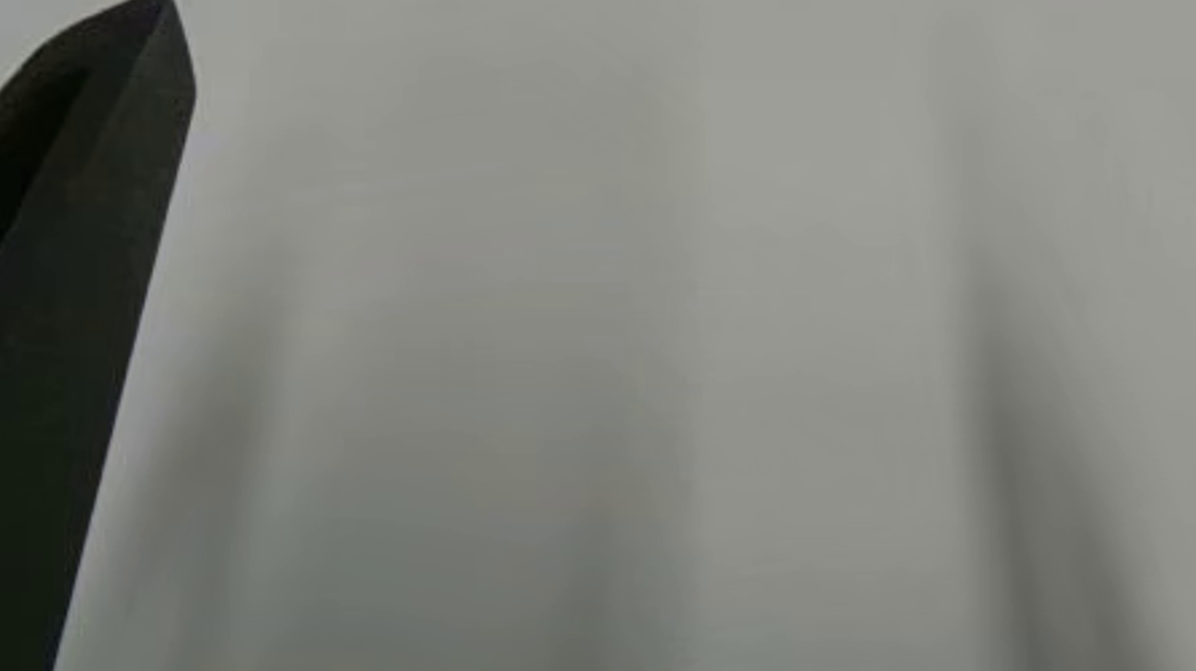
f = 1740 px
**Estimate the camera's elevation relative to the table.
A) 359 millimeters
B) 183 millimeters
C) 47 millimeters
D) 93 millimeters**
B)

